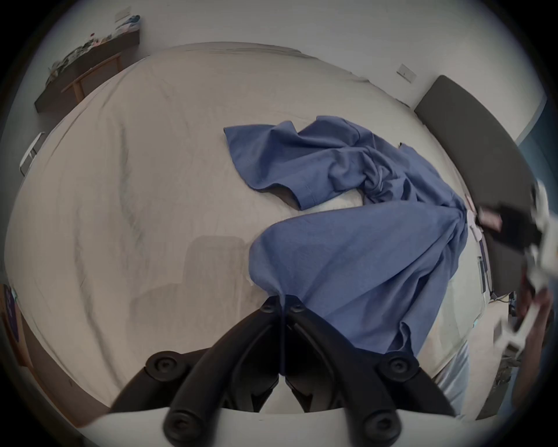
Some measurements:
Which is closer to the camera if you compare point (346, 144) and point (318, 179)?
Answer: point (318, 179)
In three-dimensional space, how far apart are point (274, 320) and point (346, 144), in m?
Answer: about 0.260 m
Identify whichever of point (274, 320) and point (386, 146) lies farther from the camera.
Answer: point (386, 146)
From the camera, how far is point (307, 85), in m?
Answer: about 0.343 m
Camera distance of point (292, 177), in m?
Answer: about 0.189 m
